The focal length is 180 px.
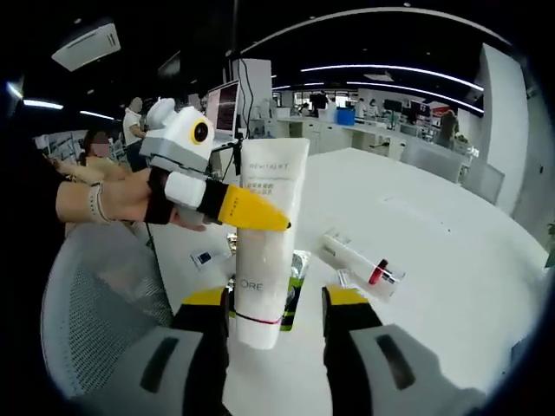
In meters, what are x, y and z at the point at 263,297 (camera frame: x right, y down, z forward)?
(-0.010, 0.072, 0.133)

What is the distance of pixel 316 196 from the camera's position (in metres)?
0.523

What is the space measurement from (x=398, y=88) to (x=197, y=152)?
19.028ft

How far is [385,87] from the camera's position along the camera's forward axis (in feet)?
12.150

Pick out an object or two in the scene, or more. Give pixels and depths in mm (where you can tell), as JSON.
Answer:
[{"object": "white tube", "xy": [267, 243], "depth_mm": 132}, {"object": "red collar", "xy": [378, 273], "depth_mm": 234}, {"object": "white table", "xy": [434, 208]}]

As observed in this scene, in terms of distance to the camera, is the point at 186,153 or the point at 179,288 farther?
the point at 179,288

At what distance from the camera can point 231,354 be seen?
0.557 ft

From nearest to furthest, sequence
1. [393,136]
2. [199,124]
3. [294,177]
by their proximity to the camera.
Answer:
[294,177] < [199,124] < [393,136]

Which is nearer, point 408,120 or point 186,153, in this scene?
point 186,153

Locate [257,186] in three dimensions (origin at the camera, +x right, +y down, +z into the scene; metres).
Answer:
(-0.014, -0.016, 0.135)

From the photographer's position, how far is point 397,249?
0.312m

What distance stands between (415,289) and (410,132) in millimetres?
3525

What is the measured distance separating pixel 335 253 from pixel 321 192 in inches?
10.83

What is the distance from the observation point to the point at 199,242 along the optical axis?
0.364 meters

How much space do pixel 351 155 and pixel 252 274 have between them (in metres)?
0.964

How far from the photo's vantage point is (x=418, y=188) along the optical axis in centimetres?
55.8

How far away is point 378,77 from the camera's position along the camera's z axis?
346.0 cm

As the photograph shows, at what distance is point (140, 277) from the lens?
261 millimetres
